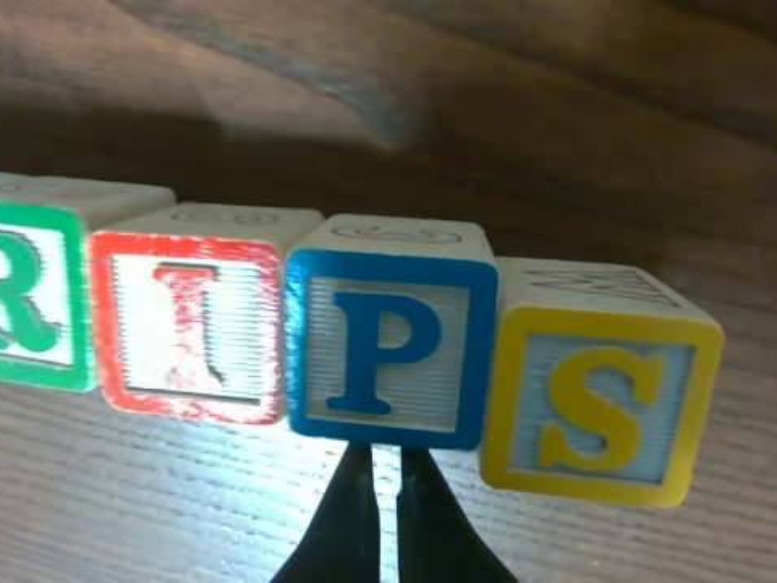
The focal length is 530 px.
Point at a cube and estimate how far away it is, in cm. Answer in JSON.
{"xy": [609, 347], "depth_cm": 7.2}
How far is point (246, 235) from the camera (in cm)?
7.6
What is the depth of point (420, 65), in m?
0.092
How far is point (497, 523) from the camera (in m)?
0.117
